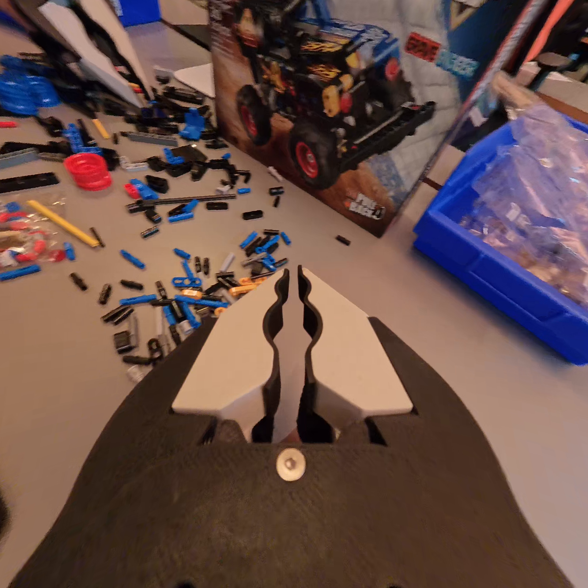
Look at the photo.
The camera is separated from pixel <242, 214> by 25.5 centimetres.
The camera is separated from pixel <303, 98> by 23.7 centimetres.
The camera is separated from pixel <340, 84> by 21.0 centimetres.
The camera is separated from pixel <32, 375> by 15.0 centimetres.
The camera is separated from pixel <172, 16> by 56.6 centimetres.
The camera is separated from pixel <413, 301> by 24.0 centimetres.
